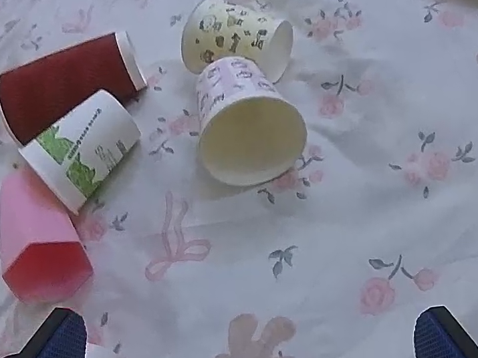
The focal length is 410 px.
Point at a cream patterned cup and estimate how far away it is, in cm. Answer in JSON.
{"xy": [239, 36], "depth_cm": 29.1}
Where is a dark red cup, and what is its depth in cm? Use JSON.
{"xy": [65, 85], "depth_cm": 31.9}
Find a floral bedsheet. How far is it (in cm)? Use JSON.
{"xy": [400, 219], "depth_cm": 23.7}
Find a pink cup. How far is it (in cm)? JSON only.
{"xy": [36, 235], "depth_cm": 24.6}
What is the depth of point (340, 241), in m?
0.244
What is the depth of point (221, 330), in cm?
23.9
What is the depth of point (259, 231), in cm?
26.5
